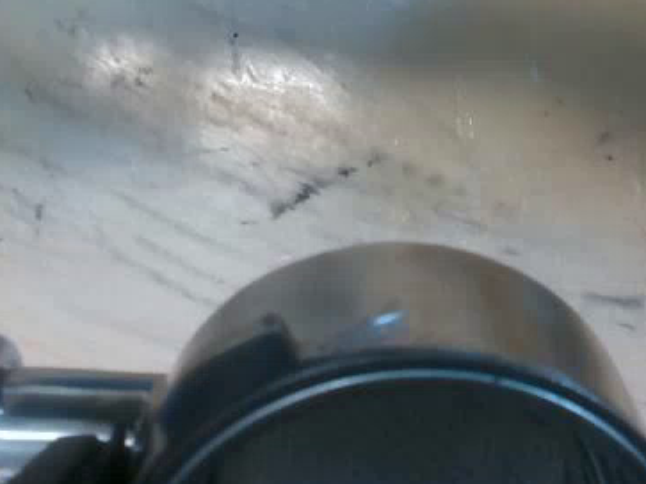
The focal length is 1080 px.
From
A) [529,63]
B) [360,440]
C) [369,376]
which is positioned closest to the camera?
[369,376]

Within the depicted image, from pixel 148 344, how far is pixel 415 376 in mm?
199

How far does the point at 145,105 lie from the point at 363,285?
0.16m

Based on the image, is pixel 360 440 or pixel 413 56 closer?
pixel 360 440

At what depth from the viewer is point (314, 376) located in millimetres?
93

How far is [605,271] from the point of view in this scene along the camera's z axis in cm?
25.3

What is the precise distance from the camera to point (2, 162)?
0.28 metres

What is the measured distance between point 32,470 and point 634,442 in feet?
0.18

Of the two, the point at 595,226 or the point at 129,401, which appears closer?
the point at 129,401

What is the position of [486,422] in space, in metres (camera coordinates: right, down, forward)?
(0.019, 0.021, 0.123)

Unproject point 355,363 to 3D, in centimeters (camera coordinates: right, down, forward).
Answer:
(0.3, 1.1, 9.4)

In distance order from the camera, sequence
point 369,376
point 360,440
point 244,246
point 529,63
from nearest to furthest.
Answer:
point 369,376 < point 360,440 < point 529,63 < point 244,246

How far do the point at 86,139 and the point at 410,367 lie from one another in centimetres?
19.1

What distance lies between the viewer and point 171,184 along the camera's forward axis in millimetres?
269

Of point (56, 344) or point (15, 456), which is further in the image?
point (56, 344)

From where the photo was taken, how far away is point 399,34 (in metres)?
0.24

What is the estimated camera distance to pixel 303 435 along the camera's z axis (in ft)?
0.40

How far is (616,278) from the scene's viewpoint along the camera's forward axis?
25.3cm

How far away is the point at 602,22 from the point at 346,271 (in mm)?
142

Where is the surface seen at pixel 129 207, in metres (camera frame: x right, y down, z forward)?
(-0.048, -0.009, 0.274)

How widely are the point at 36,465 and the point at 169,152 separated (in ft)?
0.58

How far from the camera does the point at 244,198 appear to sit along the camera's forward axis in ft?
0.87

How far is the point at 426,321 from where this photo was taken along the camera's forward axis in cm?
10.1
